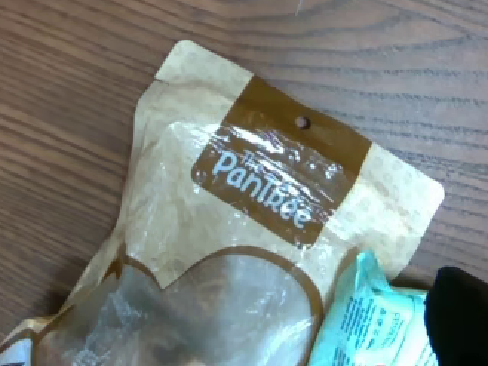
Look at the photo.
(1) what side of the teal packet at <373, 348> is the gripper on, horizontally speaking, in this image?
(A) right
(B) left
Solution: (B)
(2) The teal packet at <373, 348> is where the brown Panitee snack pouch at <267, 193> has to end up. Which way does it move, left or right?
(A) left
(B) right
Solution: (B)
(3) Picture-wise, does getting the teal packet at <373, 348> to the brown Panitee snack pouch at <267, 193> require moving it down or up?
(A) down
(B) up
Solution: (B)
